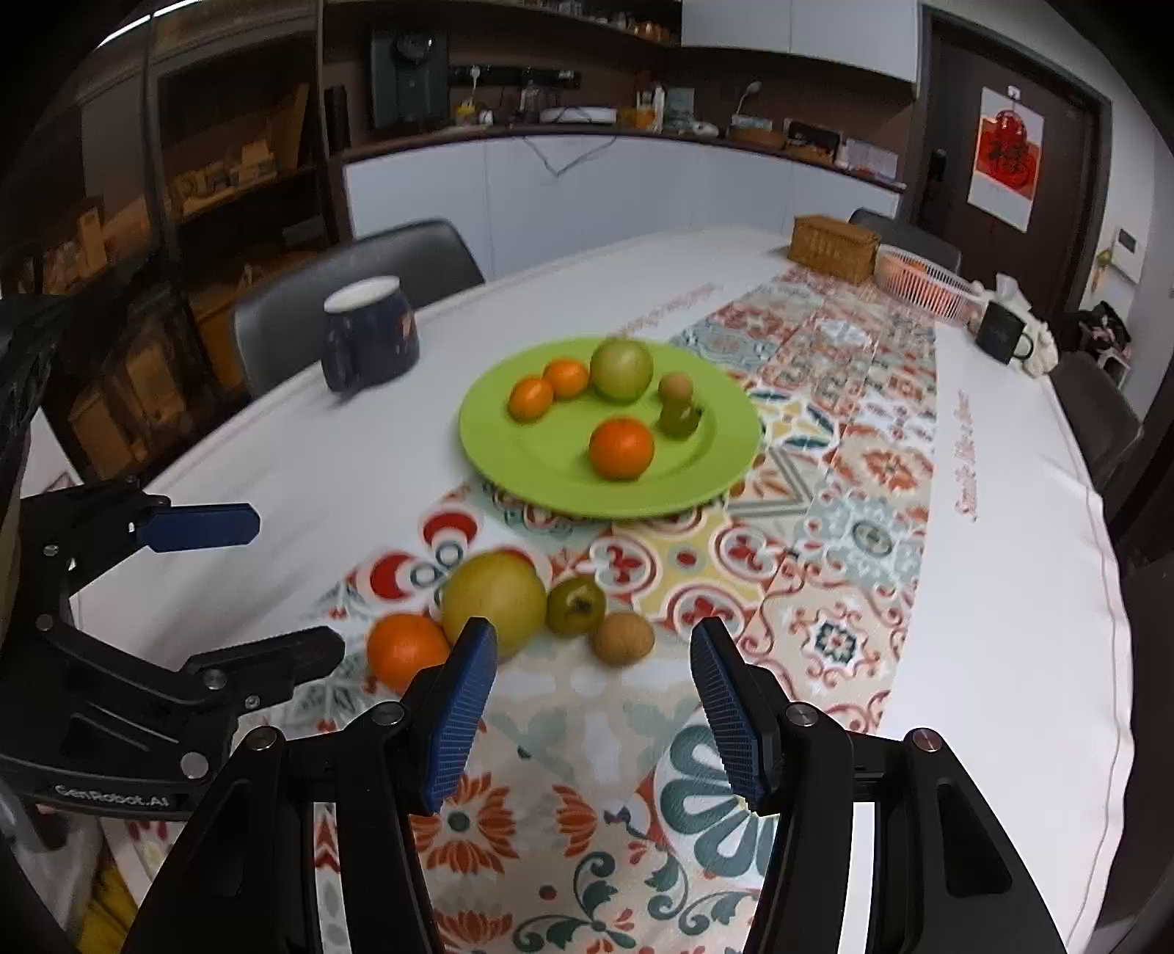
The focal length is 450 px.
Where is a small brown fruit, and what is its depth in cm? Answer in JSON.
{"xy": [624, 639], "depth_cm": 19.8}
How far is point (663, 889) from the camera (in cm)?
13.5
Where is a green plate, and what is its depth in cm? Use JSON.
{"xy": [529, 456], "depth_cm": 29.9}
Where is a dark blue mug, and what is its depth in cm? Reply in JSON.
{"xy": [369, 331], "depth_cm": 34.3}
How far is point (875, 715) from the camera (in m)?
0.183
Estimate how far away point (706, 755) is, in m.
0.178
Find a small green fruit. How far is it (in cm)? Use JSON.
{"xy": [577, 604], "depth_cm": 20.7}
